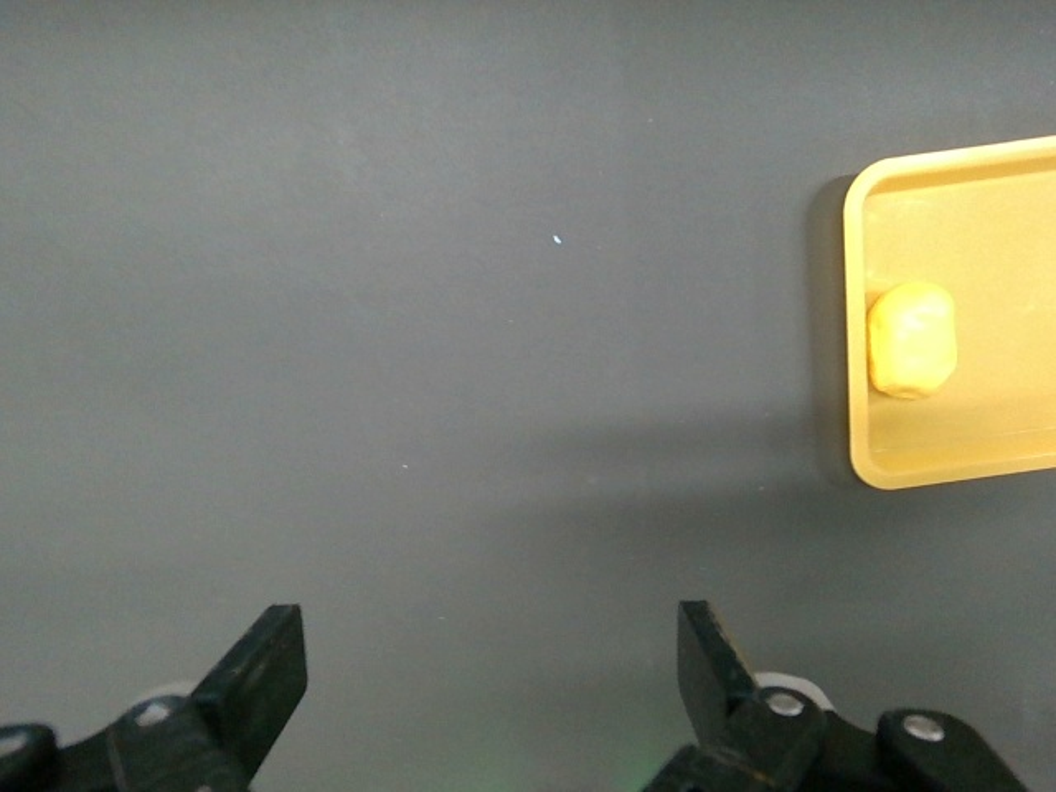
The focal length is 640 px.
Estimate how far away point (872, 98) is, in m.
0.49
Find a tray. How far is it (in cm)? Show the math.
Pixel: (962, 221)
Edge pixels: (948, 150), (957, 478)
Size in pixels = sqrt((957 - 948)^2 + (478 - 150)^2) = 328 px
True size ≈ 26.2 cm
Depth = focal length * true size / size in pixels = 640 * 26.2 / 328 = 51.1 cm
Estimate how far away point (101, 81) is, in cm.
47.7
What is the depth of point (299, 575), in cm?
55.8
